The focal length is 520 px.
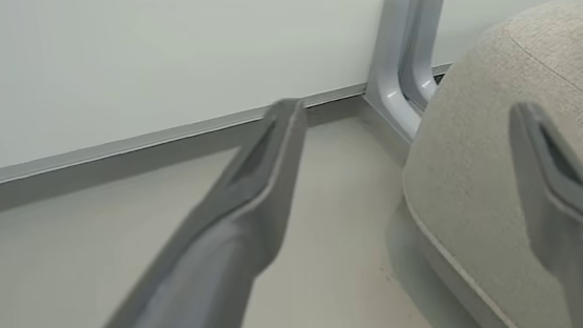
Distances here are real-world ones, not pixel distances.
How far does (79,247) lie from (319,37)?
1.257 ft

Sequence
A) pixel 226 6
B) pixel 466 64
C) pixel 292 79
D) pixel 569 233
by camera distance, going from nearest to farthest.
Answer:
pixel 569 233 → pixel 466 64 → pixel 226 6 → pixel 292 79

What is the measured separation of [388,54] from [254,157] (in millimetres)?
674

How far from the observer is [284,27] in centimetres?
65.4

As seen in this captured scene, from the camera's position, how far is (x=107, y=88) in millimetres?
607

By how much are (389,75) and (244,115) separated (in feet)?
0.73

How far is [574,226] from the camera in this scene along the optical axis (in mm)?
81

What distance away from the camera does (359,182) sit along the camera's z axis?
75.3 centimetres

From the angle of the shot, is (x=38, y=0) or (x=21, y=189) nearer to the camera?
(x=38, y=0)

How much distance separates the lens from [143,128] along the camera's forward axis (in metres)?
0.67

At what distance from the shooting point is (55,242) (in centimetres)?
63.4

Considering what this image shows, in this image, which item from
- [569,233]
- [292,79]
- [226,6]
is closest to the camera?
[569,233]

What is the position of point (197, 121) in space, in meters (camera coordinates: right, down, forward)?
(-0.118, -0.056, 0.695)

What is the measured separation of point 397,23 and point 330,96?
150mm

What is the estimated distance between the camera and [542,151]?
0.09 metres

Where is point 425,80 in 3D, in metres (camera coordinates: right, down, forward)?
(0.213, -0.133, 0.788)

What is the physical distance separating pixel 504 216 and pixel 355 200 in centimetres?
31.8

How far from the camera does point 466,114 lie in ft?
1.46

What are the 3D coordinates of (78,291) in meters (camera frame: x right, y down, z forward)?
(-0.219, 0.133, 0.592)

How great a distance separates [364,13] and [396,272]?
1.157 feet

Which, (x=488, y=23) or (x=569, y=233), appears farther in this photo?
(x=488, y=23)

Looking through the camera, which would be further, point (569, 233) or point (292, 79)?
point (292, 79)

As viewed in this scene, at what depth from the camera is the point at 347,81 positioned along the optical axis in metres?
0.77
